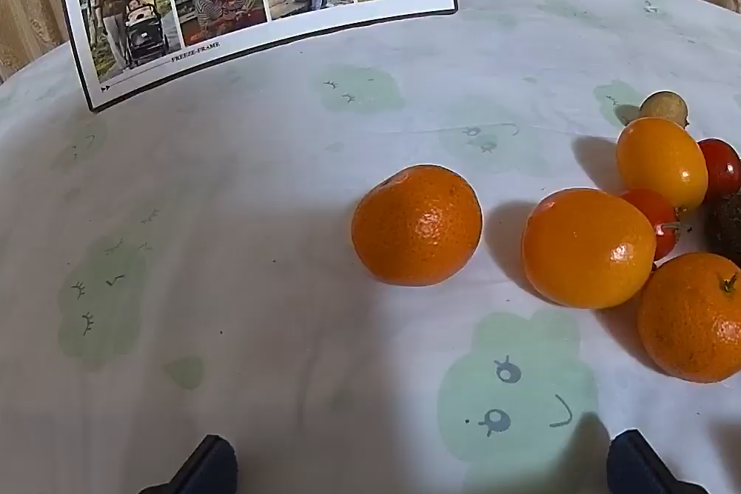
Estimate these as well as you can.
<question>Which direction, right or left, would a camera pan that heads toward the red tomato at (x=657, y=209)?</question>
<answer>Right</answer>
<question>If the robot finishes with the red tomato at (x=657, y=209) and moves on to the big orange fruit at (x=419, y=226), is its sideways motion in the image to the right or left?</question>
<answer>Left</answer>
